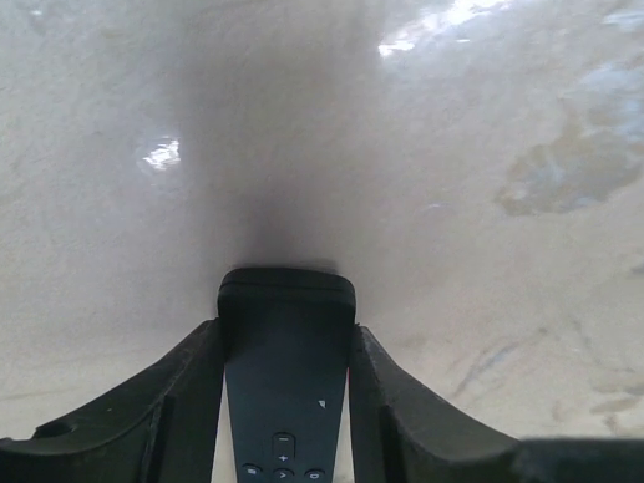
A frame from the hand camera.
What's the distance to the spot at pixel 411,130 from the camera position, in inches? The depth is 4.7 inches.
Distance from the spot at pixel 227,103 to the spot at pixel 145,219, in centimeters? Around 4.0 centimeters, point to point.
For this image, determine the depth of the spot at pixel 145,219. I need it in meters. The camera is 0.130 meters from the spot at pixel 145,219.
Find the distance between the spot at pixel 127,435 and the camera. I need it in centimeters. Close to 6.7 centimeters.
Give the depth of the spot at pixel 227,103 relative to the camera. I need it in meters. Roughly 0.113 meters.
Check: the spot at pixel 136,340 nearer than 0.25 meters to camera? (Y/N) Y.
